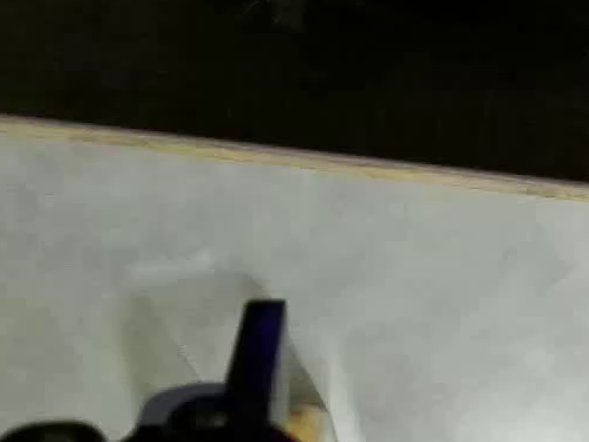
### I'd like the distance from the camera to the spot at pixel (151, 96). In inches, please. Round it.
56 inches.

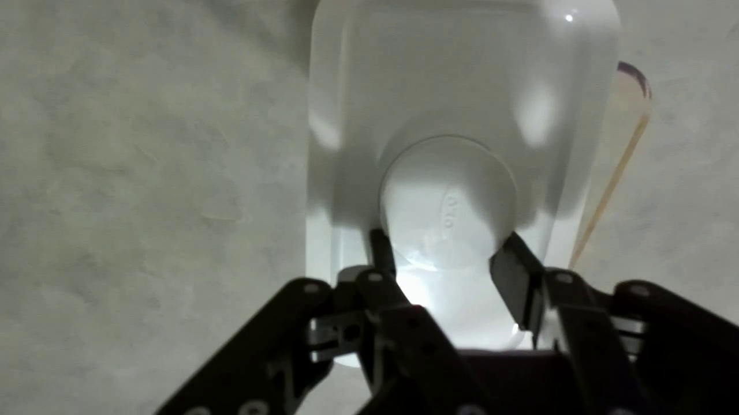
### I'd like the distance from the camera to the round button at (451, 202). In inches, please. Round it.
7 inches.

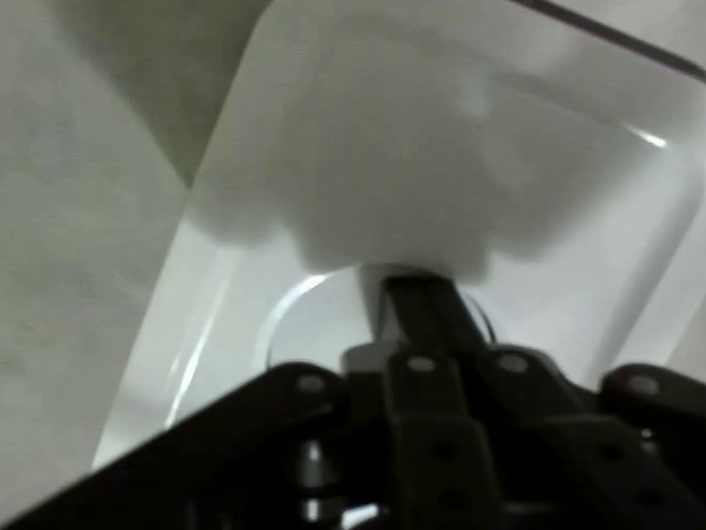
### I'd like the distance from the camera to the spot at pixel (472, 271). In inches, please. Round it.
7 inches.

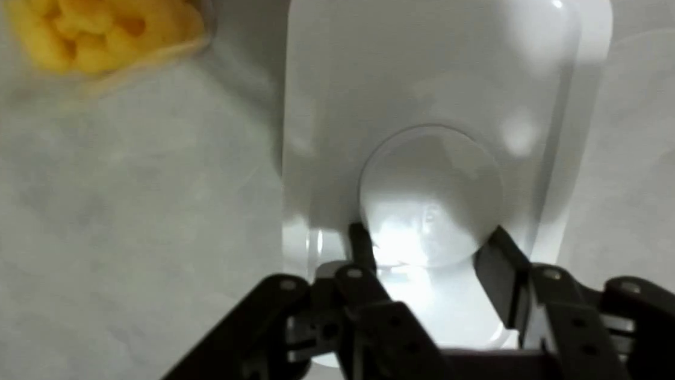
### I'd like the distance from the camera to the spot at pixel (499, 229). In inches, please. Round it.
6 inches.

